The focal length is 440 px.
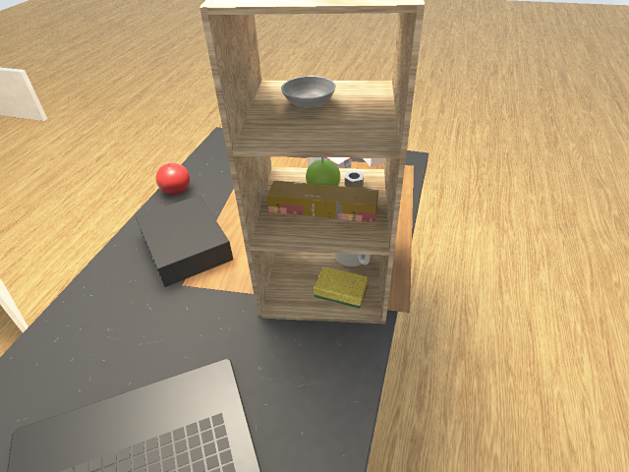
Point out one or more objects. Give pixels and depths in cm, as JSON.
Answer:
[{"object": "sponge", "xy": [341, 287], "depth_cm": 80.9}, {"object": "nut", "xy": [354, 179], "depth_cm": 78.3}, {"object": "box", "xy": [184, 240], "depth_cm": 89.0}]

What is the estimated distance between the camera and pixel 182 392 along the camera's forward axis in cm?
68.8

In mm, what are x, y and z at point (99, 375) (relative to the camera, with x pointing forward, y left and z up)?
(729, 355, -230)

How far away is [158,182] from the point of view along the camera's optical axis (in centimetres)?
105.8

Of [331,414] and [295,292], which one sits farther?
[295,292]

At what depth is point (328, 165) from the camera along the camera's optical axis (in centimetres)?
75.0

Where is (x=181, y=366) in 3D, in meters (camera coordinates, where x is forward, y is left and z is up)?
(0.737, 0.222, -0.217)

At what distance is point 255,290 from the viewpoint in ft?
2.473

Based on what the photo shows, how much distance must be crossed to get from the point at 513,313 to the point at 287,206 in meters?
1.159

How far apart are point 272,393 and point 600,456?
1036mm

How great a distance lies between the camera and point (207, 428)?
2.112 feet

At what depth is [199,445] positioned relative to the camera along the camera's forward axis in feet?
2.054

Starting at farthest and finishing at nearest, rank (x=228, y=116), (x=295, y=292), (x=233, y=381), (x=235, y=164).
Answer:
(x=295, y=292) > (x=233, y=381) > (x=235, y=164) > (x=228, y=116)

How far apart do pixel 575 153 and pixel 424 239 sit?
1.102 metres

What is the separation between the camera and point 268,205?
2.420ft

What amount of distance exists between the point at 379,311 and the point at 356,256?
123mm

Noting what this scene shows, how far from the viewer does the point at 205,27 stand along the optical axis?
0.470m

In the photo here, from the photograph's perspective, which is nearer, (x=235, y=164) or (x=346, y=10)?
(x=346, y=10)
